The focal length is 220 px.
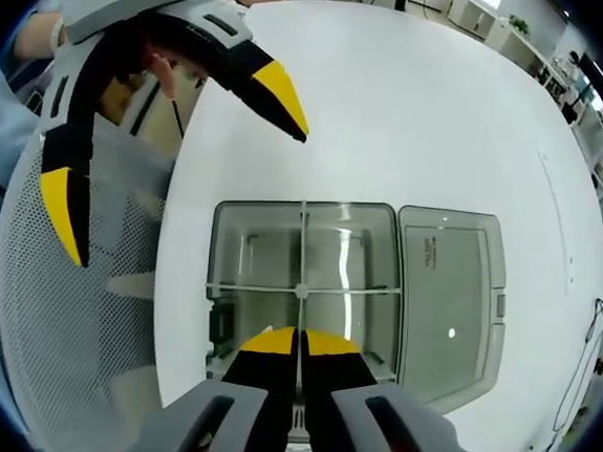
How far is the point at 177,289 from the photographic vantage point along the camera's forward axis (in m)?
0.165

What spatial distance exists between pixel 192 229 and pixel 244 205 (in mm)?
78

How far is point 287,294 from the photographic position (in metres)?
0.161

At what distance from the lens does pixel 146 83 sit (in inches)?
48.14

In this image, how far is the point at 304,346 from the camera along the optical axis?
9.2cm

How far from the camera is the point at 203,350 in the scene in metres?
0.150

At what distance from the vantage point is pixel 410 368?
11.6 centimetres

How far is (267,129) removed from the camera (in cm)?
20.7

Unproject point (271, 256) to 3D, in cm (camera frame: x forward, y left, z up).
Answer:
(17.0, 2.4, -2.4)

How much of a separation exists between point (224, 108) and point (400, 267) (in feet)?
0.787

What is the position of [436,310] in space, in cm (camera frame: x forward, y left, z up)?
(12.9, -9.7, -6.0)

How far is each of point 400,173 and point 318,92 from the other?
13.1 centimetres

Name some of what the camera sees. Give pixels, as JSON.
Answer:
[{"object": "thin clear divider", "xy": [301, 249]}, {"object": "mesh chair", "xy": [90, 321]}, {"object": "box", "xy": [228, 249]}]

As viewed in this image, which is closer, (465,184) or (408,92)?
(465,184)

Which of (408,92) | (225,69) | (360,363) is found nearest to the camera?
(360,363)

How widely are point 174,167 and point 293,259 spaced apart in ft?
0.520

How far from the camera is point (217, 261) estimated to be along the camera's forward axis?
12.8 cm

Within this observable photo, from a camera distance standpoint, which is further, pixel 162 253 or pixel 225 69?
pixel 162 253
